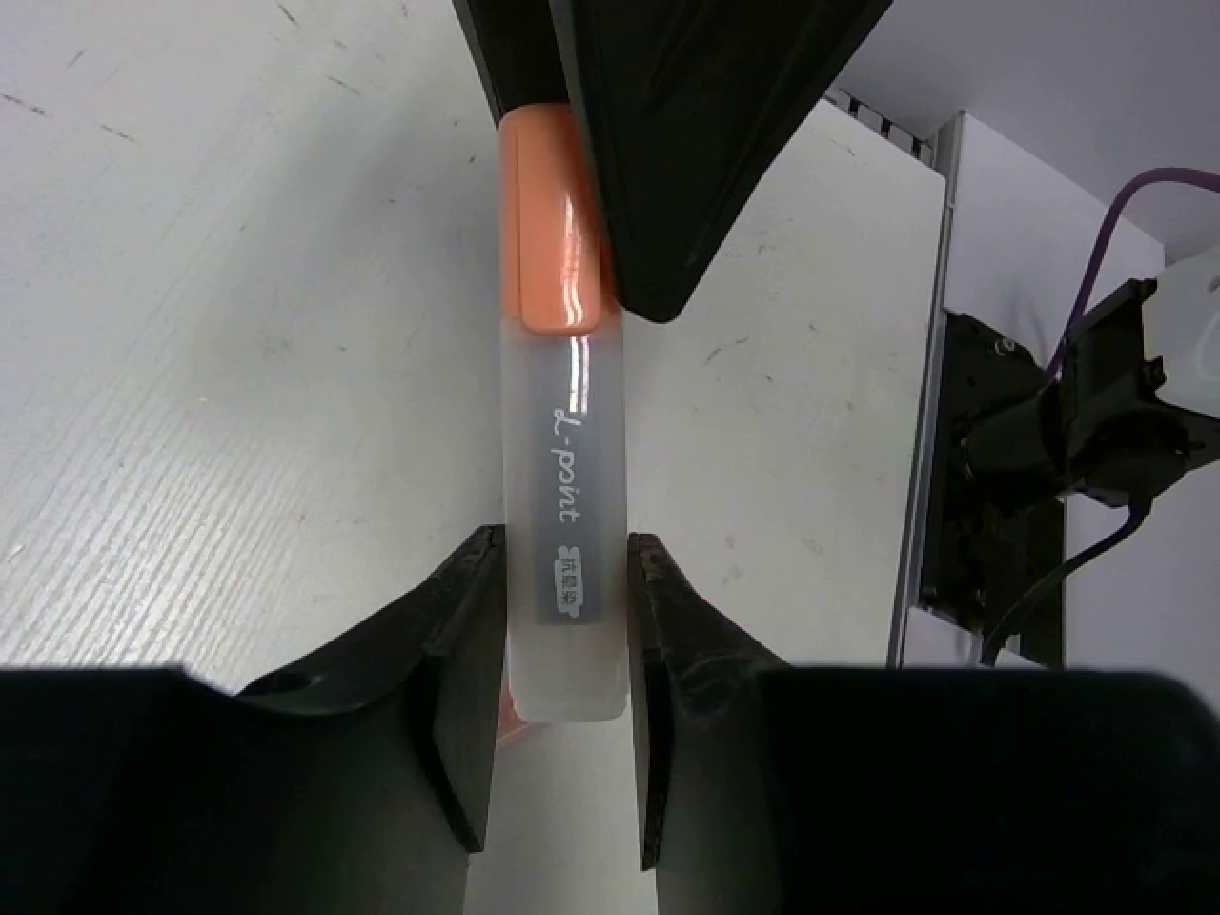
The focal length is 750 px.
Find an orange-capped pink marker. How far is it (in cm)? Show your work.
Position in the image: (561, 334)
Edge pixels: (556, 105), (570, 719)
Size in pixels = √((570 - 556)² + (719 - 105)²) = 614 px
True size ≈ 11.4 cm
Depth = focal length × true size / size in pixels = 750 × 11.4 / 614 = 13.9 cm
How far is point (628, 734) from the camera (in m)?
0.33
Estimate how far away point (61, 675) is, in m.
0.03
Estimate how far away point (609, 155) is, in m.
0.12
